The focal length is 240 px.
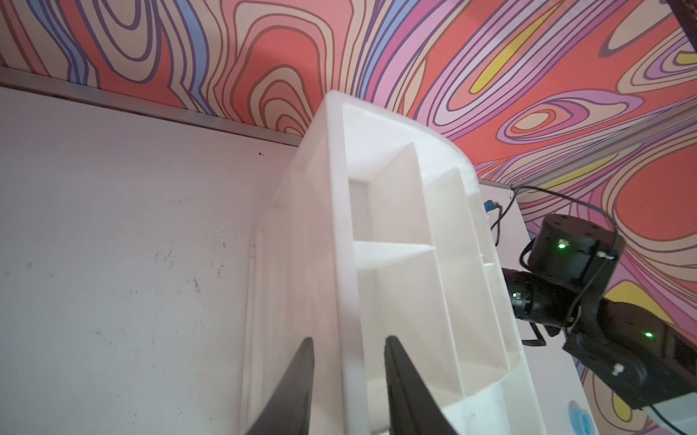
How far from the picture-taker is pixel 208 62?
0.32m

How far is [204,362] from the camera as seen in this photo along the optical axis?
0.876 ft

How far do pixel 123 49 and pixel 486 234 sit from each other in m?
0.44

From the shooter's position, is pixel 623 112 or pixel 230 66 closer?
pixel 230 66

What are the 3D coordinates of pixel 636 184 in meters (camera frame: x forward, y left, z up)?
(0.565, -0.667, 0.064)

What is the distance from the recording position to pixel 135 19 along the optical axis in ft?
0.87

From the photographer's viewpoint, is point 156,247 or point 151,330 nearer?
point 151,330

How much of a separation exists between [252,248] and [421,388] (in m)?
0.30

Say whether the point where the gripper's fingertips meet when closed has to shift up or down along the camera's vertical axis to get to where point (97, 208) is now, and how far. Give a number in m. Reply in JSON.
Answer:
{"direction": "up", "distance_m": 0.056}

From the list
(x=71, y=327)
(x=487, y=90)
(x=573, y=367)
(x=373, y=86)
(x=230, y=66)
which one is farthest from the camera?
(x=573, y=367)

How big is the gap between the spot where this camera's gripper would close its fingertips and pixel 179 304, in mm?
266

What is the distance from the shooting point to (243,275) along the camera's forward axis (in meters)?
0.32

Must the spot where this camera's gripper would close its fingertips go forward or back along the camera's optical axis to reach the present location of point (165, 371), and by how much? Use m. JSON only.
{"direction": "forward", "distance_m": 0.155}

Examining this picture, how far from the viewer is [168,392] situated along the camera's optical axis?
24.6 centimetres

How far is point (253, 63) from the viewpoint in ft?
1.07

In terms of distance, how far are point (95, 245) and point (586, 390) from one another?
1006 mm

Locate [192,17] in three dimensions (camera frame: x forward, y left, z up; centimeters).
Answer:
(27.1, 17.5, 20.5)

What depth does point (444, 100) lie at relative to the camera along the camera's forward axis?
0.43 meters

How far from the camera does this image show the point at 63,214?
254 mm

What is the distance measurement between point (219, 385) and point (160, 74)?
1.204 feet

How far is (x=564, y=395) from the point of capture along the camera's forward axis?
535 millimetres

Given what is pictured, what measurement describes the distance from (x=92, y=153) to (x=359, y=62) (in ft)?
1.14

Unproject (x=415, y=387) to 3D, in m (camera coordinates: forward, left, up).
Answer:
(0.069, -0.018, -0.046)

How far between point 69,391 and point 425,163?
36.7 centimetres

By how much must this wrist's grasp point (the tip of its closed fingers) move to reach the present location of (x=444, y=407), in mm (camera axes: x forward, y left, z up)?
(46, -54, -55)

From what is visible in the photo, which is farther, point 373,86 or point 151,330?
point 373,86

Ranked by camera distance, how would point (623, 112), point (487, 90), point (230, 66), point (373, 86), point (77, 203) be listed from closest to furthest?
point (77, 203) → point (230, 66) → point (373, 86) → point (487, 90) → point (623, 112)
